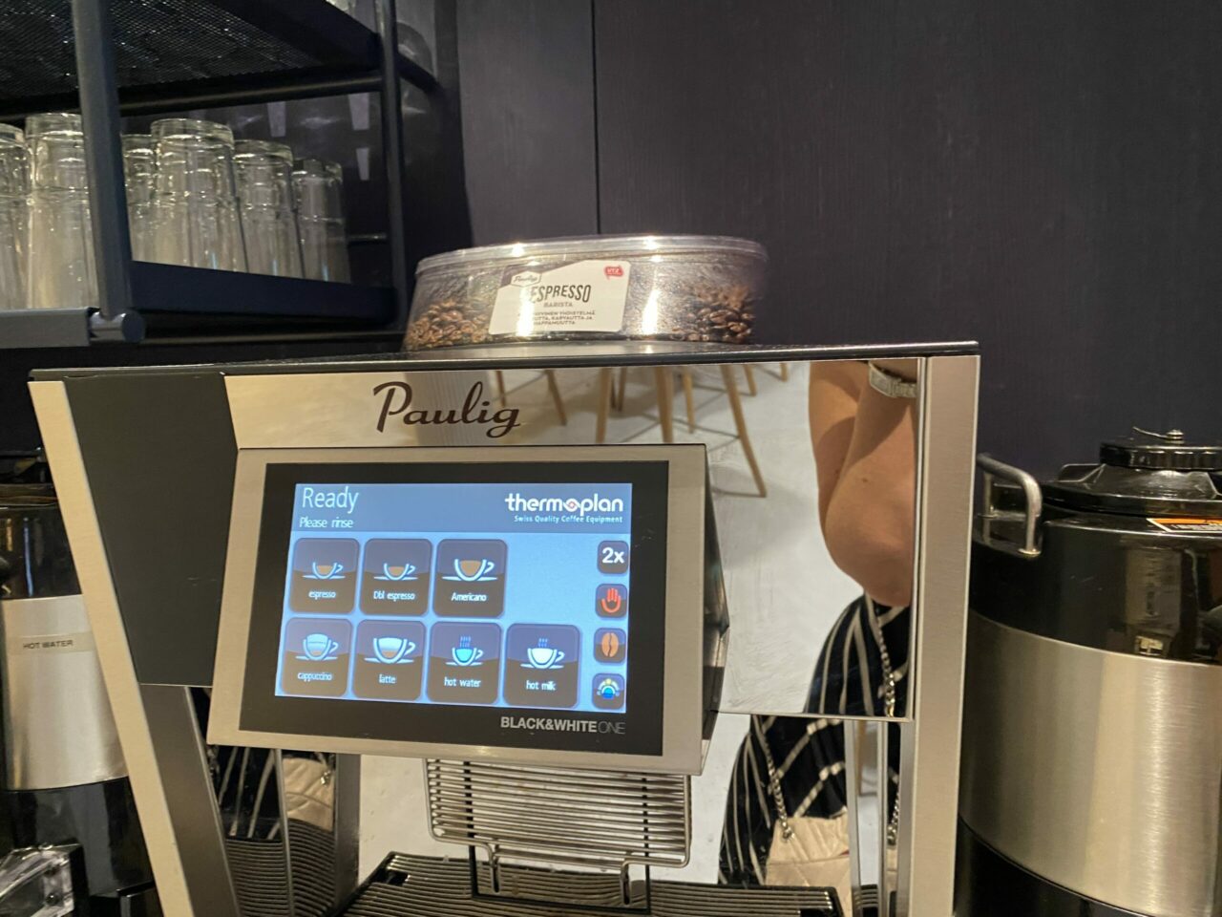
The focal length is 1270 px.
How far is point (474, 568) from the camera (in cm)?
61.3
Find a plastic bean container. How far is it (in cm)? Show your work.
Position in the image: (590, 290)
Endpoints: (412, 300), (764, 283)
Apparent size = sqrt((764 - 412)**2 + (300 - 283)**2) = 352 px
Actual size ~ 20.0 cm
Depth = focal length * actual size / apparent size = 1270 * 20.0 / 352 = 72.2 cm
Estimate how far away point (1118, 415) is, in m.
0.886
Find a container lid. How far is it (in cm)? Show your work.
Position in the image: (589, 249)
Endpoints: (420, 262), (758, 243)
Apparent size = sqrt((758 - 420)**2 + (262 - 243)**2) = 339 px
Actual size ~ 19.4 cm
Depth = focal length * actual size / apparent size = 1270 * 19.4 / 339 = 72.7 cm
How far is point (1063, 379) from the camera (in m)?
0.892
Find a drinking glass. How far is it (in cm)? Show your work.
Position in the image: (60, 215)
Endpoints: (52, 113), (65, 306)
Apparent size = sqrt((65 - 52)**2 + (306 - 113)**2) = 193 px
Actual size ~ 12.9 cm
Depth = focal length * actual size / apparent size = 1270 * 12.9 / 193 = 84.9 cm
